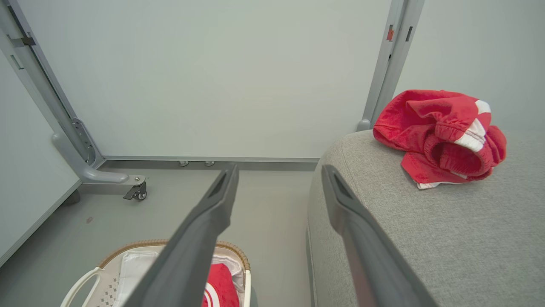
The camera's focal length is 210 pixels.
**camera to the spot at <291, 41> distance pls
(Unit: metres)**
About 0.549 m.

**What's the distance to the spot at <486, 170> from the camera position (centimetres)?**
About 21.2 cm.

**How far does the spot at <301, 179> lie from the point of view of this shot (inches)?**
About 30.8 in.

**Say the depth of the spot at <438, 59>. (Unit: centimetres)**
About 55.6 cm.

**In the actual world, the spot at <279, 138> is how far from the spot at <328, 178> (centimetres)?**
About 62.9 cm.

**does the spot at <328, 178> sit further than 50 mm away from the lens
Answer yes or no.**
Yes.

